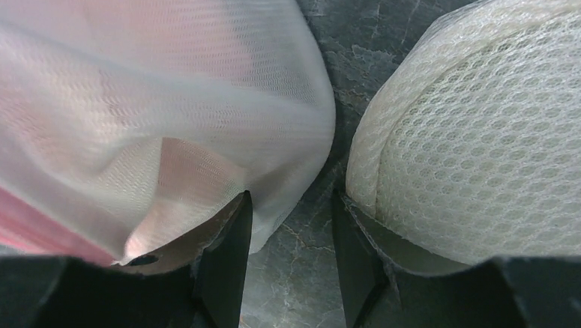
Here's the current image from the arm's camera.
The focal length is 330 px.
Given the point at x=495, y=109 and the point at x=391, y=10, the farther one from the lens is the point at x=391, y=10.
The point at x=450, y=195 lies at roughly 0.132 m from the camera.
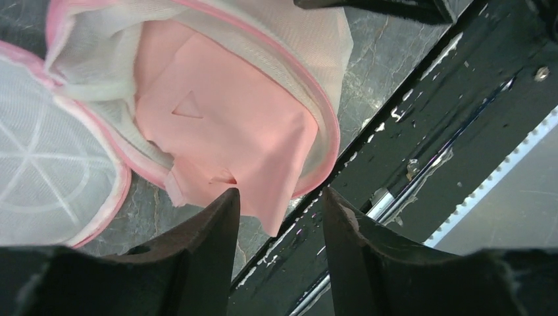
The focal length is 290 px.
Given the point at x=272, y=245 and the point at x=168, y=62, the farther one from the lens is the point at x=272, y=245.
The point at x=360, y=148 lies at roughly 0.242 m from the camera.
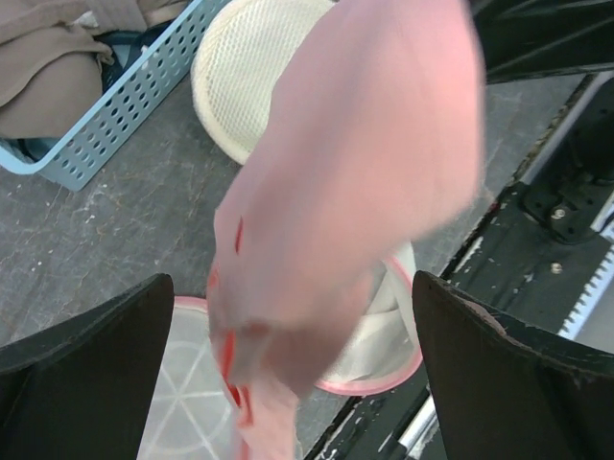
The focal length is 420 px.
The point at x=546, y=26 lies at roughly 0.092 m from the camera.
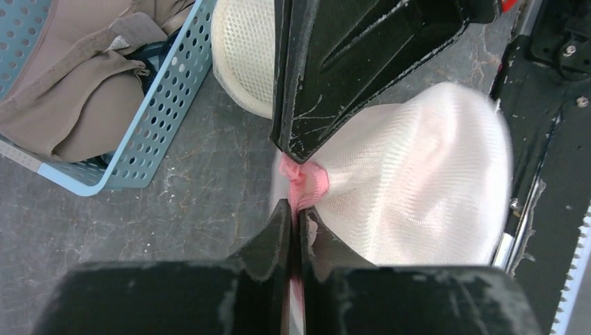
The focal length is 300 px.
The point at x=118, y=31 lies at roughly 0.317 m from the camera.
